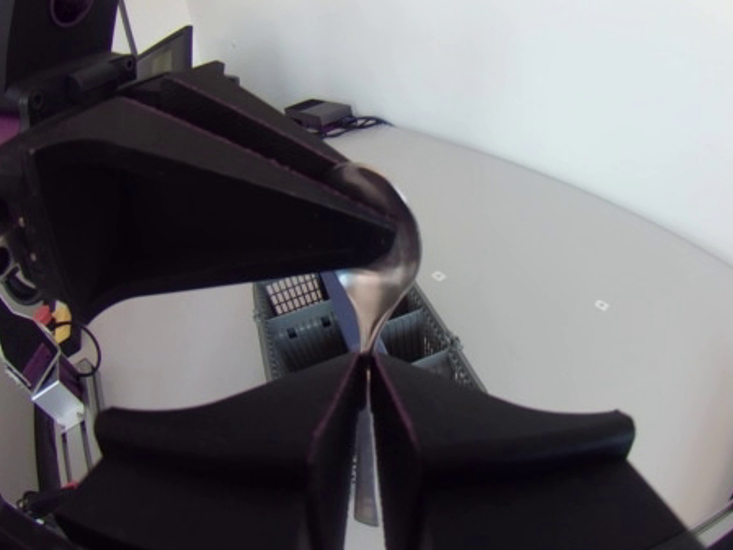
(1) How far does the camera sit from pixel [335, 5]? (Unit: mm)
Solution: Around 892 mm.
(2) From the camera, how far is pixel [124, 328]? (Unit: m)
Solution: Around 0.527 m.
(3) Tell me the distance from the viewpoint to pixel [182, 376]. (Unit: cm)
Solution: Around 44.2 cm.
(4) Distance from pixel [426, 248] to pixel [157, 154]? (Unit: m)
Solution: Around 0.523 m.
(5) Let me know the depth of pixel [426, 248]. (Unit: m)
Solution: Around 0.567 m.
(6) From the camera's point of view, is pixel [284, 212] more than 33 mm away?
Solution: Yes.
